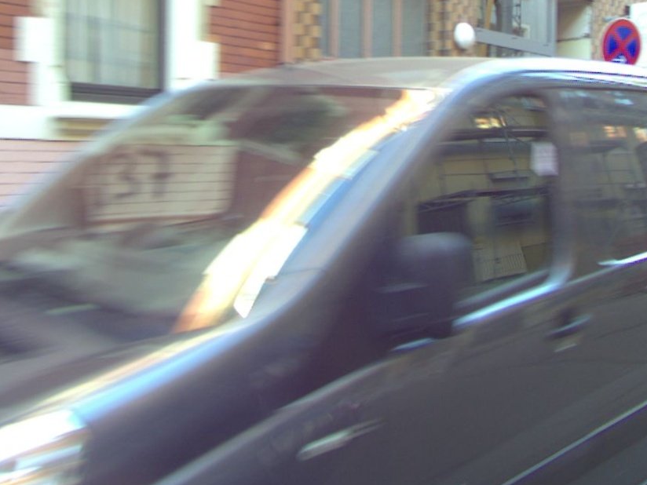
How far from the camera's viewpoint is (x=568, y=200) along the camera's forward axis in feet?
8.52

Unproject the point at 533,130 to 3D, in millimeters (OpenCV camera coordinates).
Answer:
(707, -372, 2695)

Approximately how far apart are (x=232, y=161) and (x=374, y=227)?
123 cm

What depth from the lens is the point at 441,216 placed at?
292cm

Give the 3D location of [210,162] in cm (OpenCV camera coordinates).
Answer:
(-33, -22, 220)

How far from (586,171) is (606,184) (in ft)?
0.74

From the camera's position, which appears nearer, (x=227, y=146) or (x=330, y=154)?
(x=330, y=154)

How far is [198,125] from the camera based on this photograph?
2.45 metres

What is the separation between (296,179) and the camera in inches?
79.2

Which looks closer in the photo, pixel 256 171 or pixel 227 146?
pixel 256 171

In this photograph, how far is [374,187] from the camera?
3262 mm

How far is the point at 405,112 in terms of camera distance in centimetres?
218

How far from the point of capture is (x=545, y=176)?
8.78 feet

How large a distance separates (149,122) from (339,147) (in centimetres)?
96

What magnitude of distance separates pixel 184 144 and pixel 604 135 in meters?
1.48

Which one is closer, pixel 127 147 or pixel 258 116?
pixel 258 116

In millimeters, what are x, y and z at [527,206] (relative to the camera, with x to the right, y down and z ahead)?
(689, -126, 2743)

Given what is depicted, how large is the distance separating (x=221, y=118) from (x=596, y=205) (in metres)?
1.27

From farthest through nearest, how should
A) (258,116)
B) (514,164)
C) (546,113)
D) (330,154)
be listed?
1. (514,164)
2. (546,113)
3. (258,116)
4. (330,154)

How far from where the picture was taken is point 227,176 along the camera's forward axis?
212cm

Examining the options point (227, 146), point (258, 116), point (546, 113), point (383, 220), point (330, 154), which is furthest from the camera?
point (383, 220)

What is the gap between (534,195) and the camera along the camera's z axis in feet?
9.04

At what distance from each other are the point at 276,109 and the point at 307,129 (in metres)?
0.22
